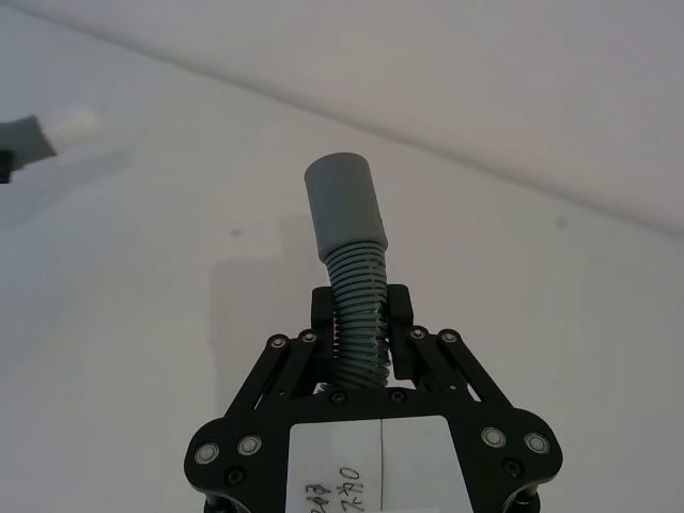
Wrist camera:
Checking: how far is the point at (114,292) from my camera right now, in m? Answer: 0.269
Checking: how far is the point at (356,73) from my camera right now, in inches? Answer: 15.3
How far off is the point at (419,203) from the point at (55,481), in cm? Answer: 29.4
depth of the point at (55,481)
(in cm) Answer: 20.8
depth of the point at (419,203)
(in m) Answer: 0.347
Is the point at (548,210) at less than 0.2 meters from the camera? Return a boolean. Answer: False
